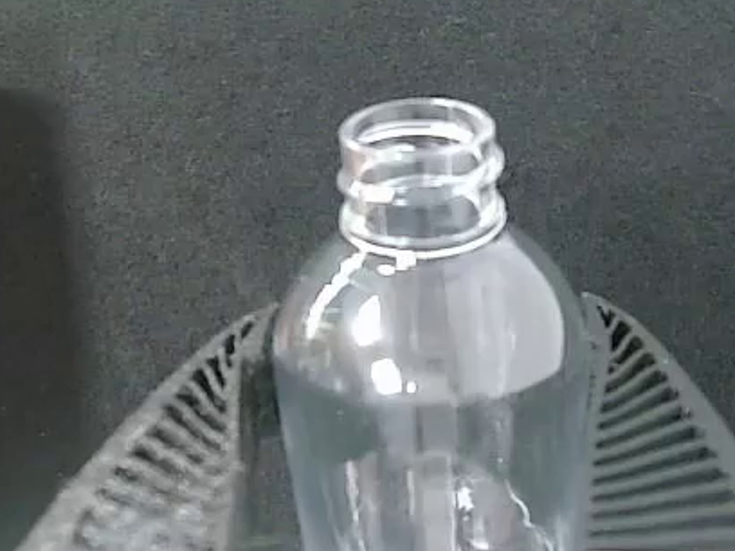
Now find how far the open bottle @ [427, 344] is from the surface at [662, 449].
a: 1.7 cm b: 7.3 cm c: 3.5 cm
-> c: 3.5 cm
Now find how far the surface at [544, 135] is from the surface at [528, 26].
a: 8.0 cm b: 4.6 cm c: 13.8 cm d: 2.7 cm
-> b: 4.6 cm
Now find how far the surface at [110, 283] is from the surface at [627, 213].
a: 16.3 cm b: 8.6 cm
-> a: 16.3 cm
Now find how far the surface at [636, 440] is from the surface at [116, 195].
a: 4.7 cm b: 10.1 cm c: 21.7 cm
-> c: 21.7 cm
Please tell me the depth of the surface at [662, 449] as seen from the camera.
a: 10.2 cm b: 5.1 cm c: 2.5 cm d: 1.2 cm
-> a: 10.2 cm
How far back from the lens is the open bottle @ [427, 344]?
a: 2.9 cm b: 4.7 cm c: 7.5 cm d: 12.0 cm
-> d: 12.0 cm
